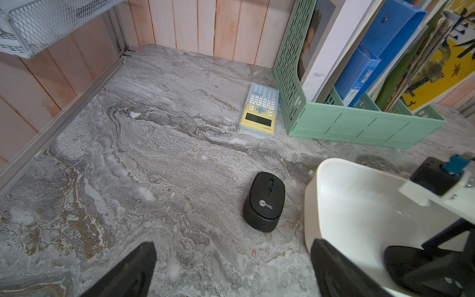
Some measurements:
Fingertips to the mouse, what's the distance?
158 mm
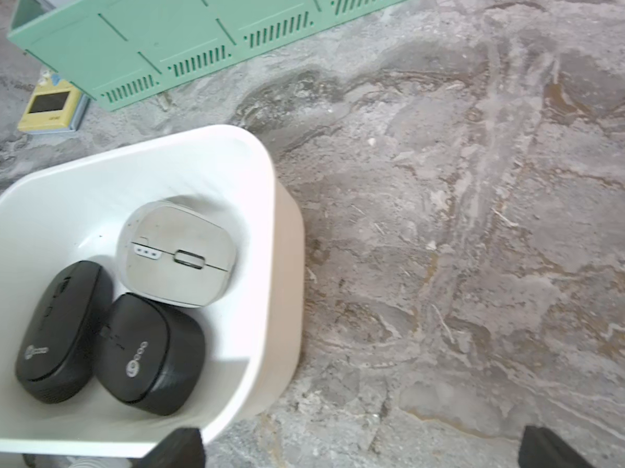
Fingertips to the white mouse at (173, 251), what's the distance?
194 mm
